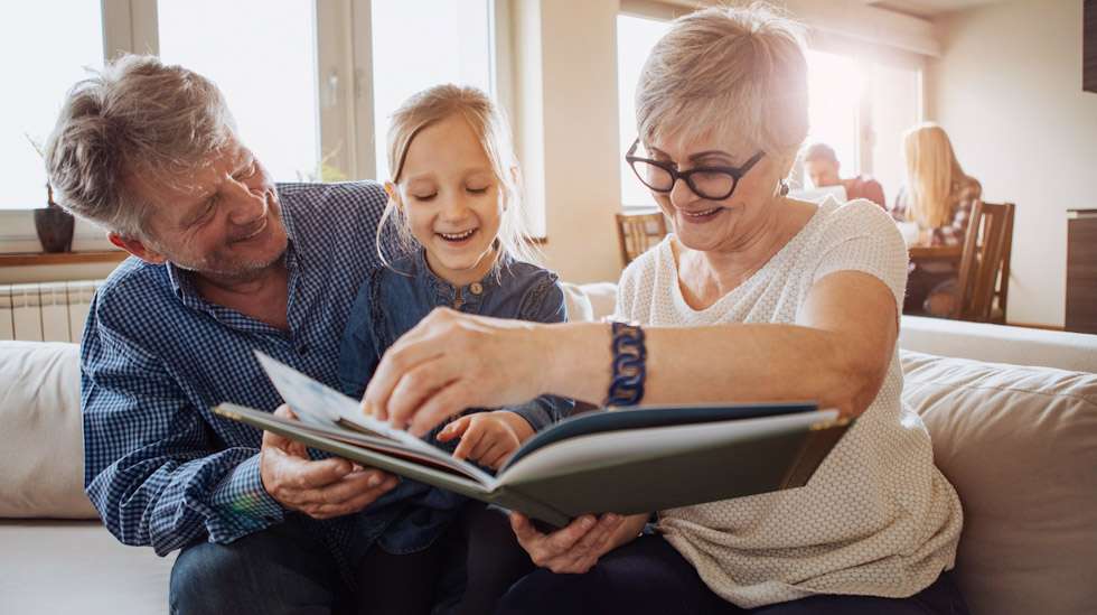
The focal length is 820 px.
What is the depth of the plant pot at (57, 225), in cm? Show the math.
Edges: (53, 203), (53, 253)
True span: about 19.3 cm
Apparent span = 253 - 203 = 50 px
Depth = focal length * true span / apparent span = 820 * 19.3 / 50 = 316.5 cm
